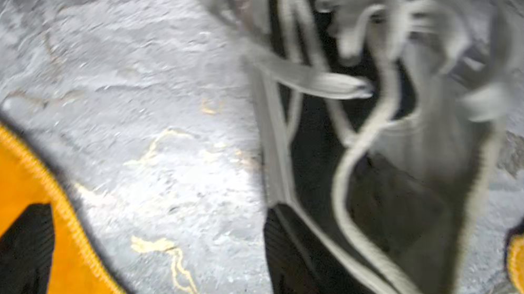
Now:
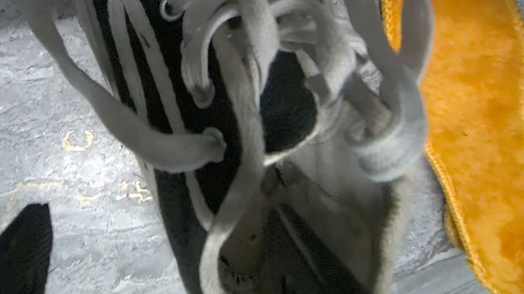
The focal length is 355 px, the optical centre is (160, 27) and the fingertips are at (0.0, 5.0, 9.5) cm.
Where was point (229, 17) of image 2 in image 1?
[377, 9]
